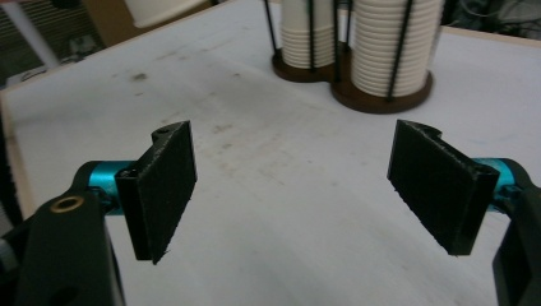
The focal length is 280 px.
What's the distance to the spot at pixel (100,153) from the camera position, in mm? 291 millimeters
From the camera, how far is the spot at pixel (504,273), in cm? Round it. 7 centimeters
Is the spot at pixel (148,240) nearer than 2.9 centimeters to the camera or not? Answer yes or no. no
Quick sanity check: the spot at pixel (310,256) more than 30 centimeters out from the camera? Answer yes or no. no
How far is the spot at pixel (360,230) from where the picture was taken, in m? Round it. 0.19 meters
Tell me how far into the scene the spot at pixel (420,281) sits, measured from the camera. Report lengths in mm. 159 millimeters
